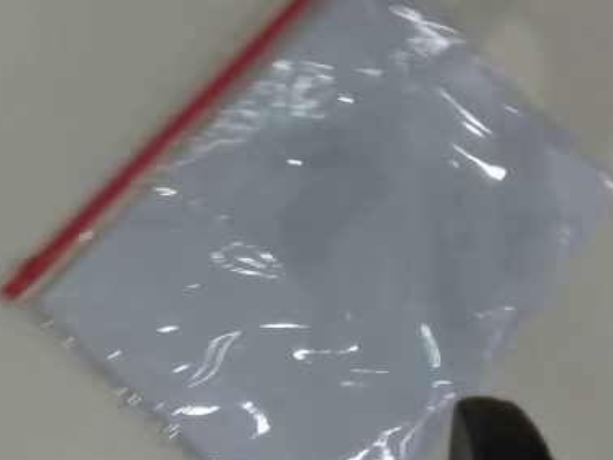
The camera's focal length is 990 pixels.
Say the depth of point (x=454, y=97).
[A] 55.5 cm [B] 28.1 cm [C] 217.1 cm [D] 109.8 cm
[A] 55.5 cm
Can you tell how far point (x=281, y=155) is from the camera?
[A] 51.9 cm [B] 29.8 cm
[A] 51.9 cm
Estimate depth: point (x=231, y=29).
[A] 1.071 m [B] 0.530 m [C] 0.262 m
[B] 0.530 m
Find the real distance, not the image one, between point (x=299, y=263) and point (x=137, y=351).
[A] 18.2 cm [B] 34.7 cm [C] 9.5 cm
[C] 9.5 cm
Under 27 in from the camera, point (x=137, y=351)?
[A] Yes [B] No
[A] Yes
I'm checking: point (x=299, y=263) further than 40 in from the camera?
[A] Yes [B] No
[B] No
